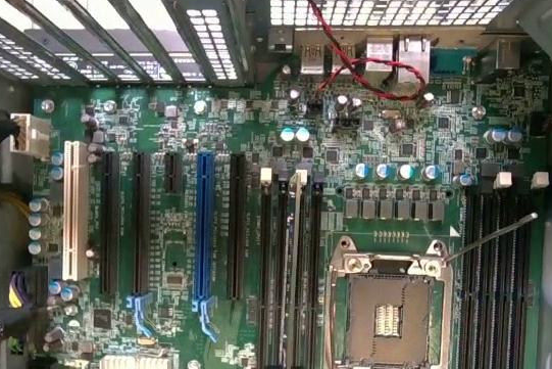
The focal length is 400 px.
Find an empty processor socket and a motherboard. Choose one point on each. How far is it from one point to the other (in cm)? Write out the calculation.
Empty processor socket: pixel (388, 319), depth ≈ 25.0 cm
Motherboard: pixel (173, 274), depth ≈ 25.8 cm
Gap across the image ≈ 13.8 cm
Depth gap = 25.8 − 25.0 = 0.8 cm
Distance = √(gap across the image² + depth gap²) = √(13.8² + 0.8²) = 13.8 cm
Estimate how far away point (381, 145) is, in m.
0.25
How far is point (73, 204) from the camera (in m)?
0.25
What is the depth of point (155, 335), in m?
0.26
